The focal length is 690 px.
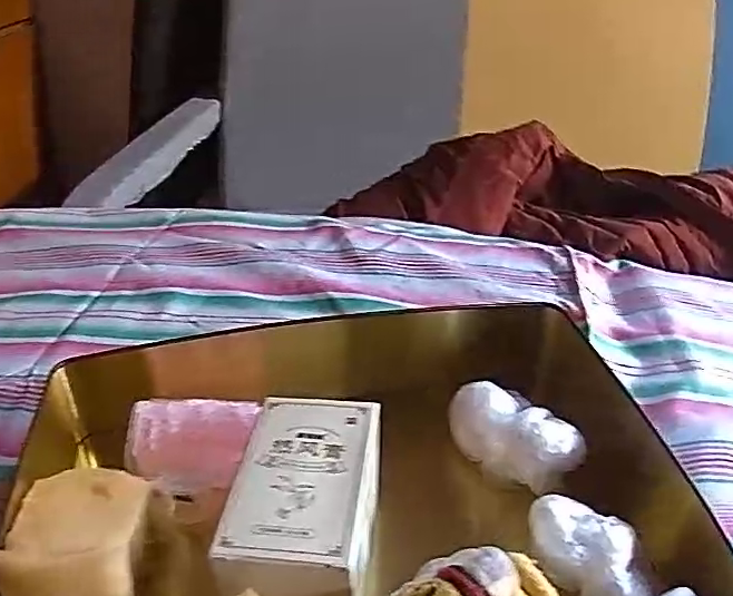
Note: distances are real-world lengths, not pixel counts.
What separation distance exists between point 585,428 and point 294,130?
0.845 m

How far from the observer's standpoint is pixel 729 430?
35.3 centimetres

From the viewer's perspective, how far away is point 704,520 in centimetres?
23.5

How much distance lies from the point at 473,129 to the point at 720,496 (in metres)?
0.799

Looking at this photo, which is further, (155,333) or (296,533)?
(155,333)

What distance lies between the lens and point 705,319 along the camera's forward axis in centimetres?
46.5

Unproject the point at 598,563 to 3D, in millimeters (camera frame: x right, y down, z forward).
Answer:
(89, 98, 235)

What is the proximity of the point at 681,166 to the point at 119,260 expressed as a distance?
2.743ft

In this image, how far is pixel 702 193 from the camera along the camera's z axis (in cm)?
64.5

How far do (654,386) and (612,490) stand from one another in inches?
4.90

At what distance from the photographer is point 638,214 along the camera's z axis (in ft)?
2.141

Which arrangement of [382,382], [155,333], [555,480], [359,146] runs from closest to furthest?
[555,480], [382,382], [155,333], [359,146]

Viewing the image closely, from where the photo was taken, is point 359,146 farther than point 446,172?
Yes

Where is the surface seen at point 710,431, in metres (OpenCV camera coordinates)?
(0.197, 0.069, 0.353)

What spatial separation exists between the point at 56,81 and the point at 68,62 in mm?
52

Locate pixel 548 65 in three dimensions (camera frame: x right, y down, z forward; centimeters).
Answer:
(26.5, -36.3, 97.4)

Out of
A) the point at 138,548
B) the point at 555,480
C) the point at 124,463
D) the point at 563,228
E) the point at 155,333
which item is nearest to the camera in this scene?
the point at 138,548

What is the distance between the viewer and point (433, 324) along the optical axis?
365 mm

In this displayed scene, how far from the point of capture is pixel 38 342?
44.3 cm

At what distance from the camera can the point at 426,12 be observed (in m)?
0.984

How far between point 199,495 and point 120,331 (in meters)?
0.190

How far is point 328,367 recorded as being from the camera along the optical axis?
1.201 feet

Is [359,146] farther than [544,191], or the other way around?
[359,146]
